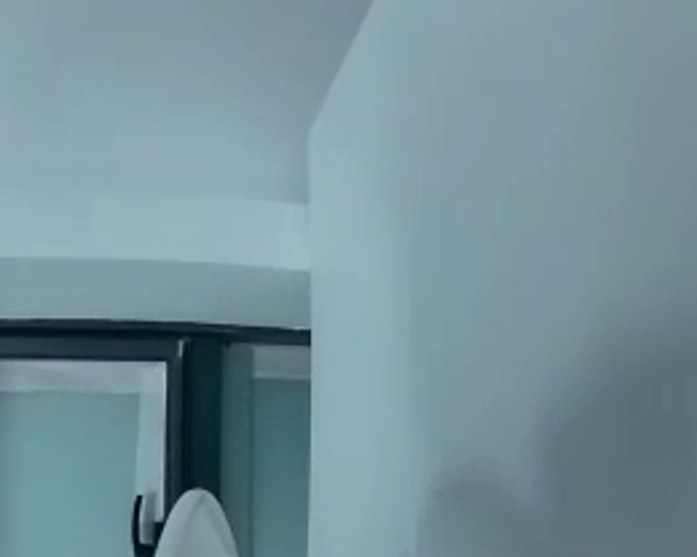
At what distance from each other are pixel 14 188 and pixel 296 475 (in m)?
0.69

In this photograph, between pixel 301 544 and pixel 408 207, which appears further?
pixel 301 544

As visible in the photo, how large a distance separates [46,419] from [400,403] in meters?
0.69

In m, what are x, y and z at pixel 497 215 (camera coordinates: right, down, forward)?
(0.076, -0.034, 0.218)

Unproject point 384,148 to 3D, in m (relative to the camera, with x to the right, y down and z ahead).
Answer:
(0.032, -0.111, 0.364)

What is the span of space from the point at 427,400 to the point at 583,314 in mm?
118

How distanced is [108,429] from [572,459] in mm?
752

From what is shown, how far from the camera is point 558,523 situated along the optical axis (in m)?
0.14

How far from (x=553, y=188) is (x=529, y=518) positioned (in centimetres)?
14.2

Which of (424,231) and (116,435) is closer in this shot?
(424,231)

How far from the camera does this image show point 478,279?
0.741 feet

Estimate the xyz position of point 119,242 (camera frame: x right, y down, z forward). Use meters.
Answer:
(-0.267, -0.056, 0.446)

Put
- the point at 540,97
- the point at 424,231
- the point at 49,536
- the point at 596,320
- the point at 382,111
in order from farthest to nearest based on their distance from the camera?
the point at 49,536
the point at 382,111
the point at 424,231
the point at 540,97
the point at 596,320

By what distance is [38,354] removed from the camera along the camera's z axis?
582mm

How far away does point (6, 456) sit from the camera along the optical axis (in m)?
0.53

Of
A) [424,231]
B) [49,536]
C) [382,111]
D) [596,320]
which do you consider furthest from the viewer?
[49,536]

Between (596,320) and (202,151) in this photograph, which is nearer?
(596,320)

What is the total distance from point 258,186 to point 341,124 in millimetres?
165

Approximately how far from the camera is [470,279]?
0.763 ft

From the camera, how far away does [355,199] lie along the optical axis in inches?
16.36

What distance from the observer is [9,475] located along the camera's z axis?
0.52m

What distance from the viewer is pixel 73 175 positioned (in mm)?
462

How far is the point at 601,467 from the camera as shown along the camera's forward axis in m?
0.13
